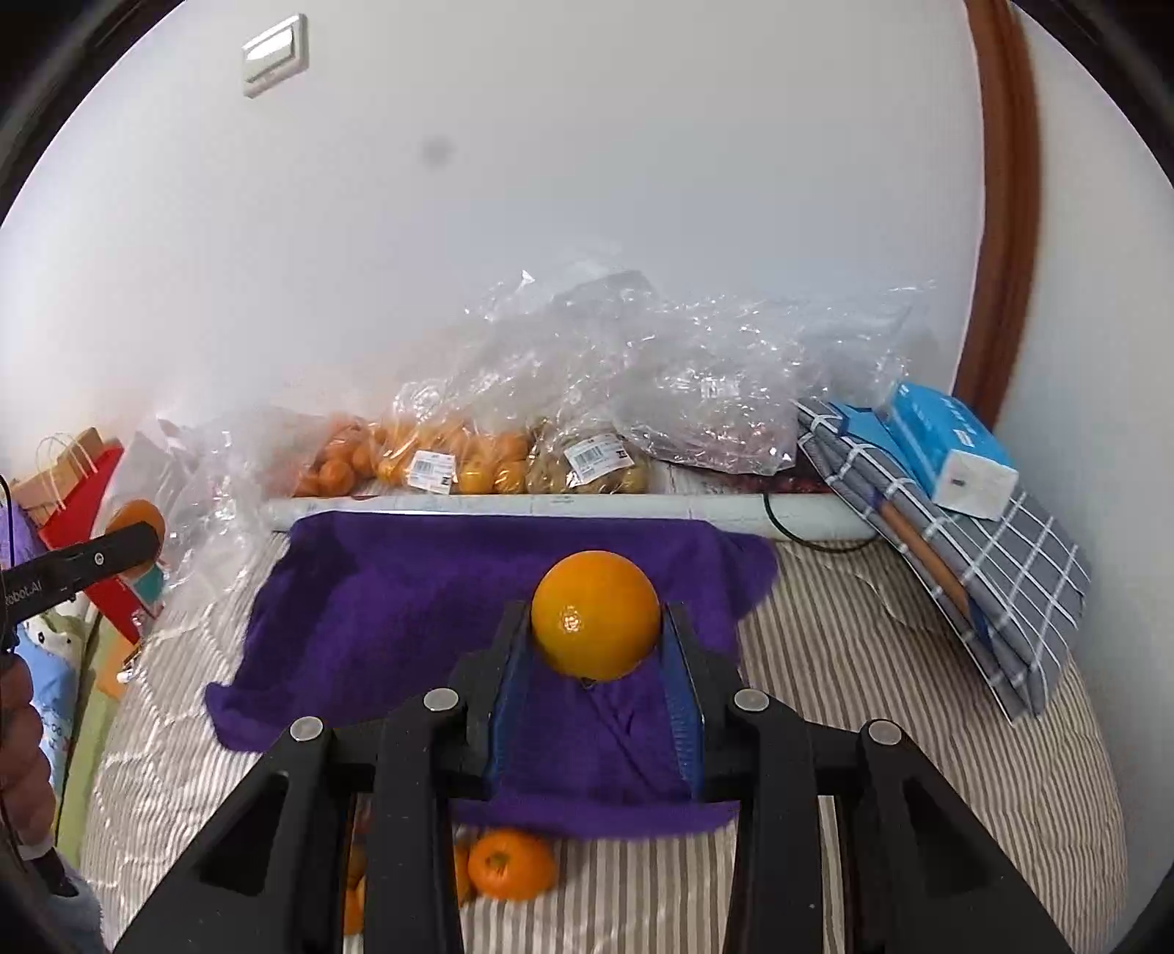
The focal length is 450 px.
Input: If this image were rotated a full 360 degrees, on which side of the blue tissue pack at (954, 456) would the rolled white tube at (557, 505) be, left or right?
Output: left
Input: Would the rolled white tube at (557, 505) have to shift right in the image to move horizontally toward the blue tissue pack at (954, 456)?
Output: yes
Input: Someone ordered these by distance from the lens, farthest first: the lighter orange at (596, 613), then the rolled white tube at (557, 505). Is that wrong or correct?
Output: wrong
